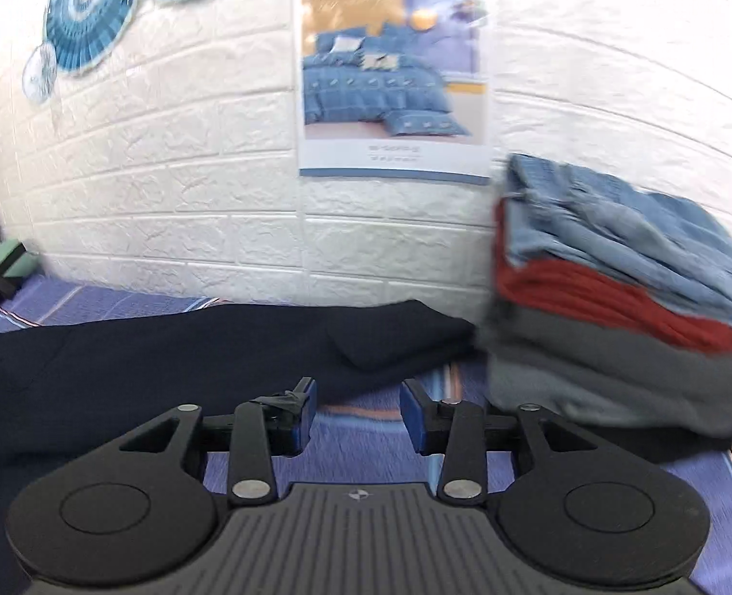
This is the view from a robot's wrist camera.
**Question:** What's the distance to the spot at x=618, y=62 from the camera position?
**Answer:** 23.4 centimetres

**Question:** Please tell me the depth of the spot at x=664, y=273 as seen from the camera.
**Answer:** 15.7 centimetres

**Question:** What's the z-distance of the spot at x=64, y=187 from the camera?
**Answer:** 40.4 centimetres

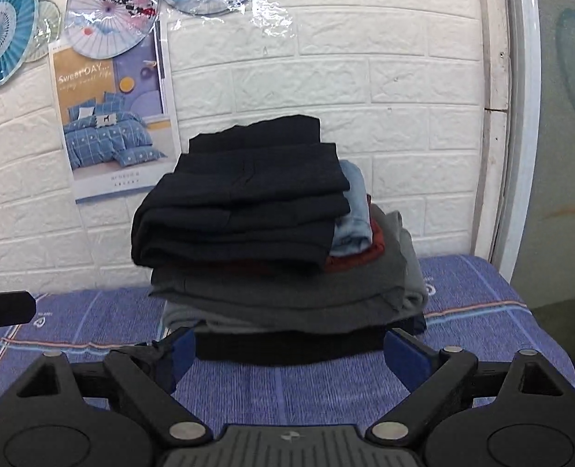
**Question:** What's the distance to the spot at x=239, y=247 from the camera position?
**Answer:** 28.4 centimetres

**Question:** Please tell me the depth of the spot at x=272, y=224 as seen from the camera.
**Answer:** 28.0 centimetres

**Question:** What's the z-distance of the spot at x=204, y=230 from the camera?
**Answer:** 28.4 centimetres

